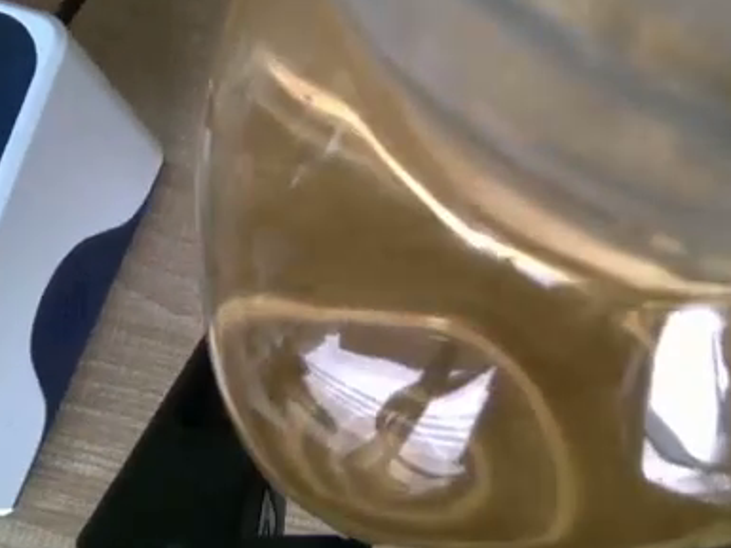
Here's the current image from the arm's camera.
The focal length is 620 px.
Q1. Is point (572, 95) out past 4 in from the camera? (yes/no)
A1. yes

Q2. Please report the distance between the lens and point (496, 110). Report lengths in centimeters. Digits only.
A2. 19.3

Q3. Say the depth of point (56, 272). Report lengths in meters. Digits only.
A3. 0.154

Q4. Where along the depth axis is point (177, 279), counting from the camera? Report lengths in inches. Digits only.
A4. 7.0

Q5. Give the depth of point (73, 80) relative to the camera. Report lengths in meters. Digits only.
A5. 0.144

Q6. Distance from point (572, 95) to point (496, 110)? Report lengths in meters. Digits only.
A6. 0.026

